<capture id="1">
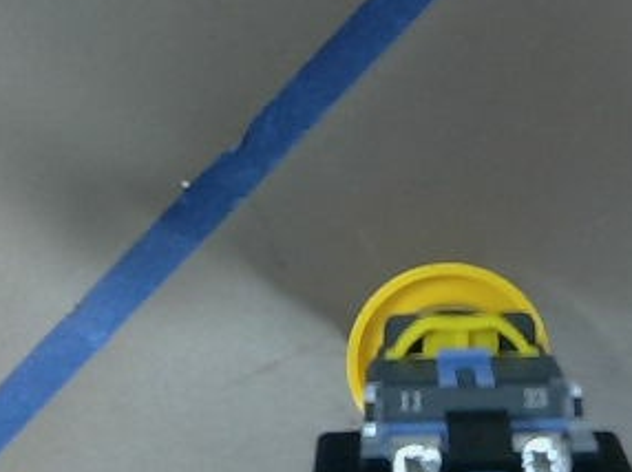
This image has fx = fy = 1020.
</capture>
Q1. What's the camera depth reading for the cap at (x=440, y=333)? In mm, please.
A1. 176

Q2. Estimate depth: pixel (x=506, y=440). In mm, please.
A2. 135

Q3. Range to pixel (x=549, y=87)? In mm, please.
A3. 210

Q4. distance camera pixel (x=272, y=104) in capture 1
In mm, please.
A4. 213

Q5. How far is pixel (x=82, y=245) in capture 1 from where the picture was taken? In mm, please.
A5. 221

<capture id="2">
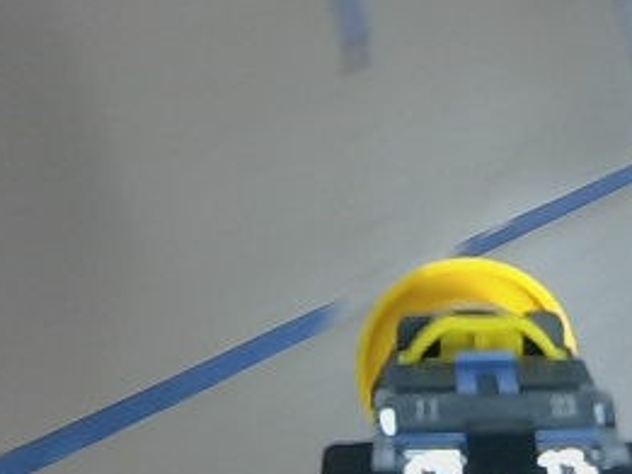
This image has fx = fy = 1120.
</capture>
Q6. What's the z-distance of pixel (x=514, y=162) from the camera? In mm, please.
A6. 588

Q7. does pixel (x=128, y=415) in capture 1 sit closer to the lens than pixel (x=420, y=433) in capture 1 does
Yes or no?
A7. no

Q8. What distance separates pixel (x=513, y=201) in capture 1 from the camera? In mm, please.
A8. 217

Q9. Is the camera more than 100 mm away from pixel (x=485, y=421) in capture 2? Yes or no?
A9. yes

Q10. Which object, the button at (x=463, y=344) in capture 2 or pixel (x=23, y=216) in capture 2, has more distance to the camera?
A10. pixel (x=23, y=216) in capture 2

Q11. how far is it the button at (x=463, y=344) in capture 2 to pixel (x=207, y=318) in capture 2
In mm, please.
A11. 291

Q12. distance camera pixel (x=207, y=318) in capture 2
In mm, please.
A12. 467

